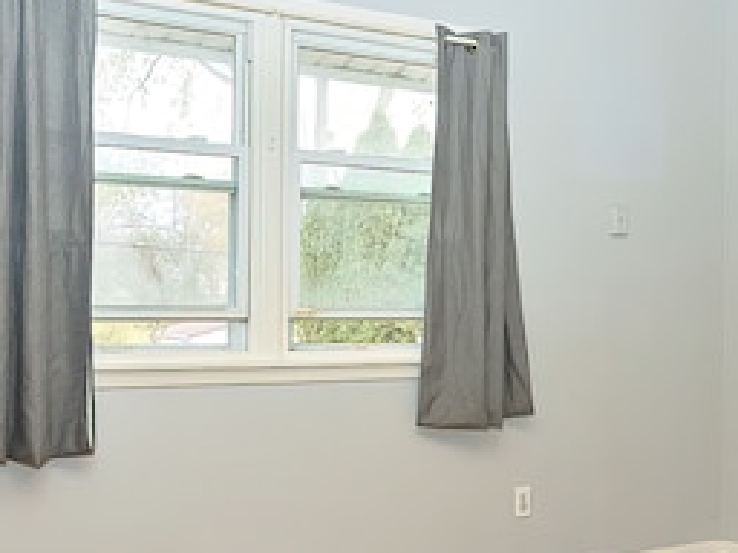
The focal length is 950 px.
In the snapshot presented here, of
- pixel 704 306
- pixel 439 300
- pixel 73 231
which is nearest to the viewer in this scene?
pixel 73 231

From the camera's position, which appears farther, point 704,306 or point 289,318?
point 704,306

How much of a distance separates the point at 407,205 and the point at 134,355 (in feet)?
3.87

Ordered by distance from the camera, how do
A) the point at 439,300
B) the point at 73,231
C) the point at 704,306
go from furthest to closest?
the point at 704,306
the point at 439,300
the point at 73,231

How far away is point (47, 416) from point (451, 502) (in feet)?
5.04

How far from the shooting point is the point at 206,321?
10.9 ft

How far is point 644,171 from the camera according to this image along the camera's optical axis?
161 inches

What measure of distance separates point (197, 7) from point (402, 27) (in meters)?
0.76

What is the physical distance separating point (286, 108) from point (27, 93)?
0.88m

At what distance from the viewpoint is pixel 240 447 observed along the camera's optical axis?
3281mm

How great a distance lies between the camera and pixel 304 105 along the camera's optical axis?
3.53 meters

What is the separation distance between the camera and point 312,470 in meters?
3.39

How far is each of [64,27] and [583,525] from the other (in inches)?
106

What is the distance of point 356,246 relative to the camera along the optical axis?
11.8 feet

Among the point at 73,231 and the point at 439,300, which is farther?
the point at 439,300

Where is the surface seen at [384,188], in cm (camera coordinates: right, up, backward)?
(7, 33, -365)

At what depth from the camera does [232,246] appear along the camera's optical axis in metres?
3.40

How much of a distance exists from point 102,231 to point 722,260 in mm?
2716

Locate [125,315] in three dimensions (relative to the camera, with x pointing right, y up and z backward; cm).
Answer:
(-80, -13, -320)

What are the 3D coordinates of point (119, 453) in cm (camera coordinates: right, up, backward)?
(-80, -57, -310)

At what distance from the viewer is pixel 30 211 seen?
2886 mm

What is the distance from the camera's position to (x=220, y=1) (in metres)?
3.29

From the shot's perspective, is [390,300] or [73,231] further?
[390,300]
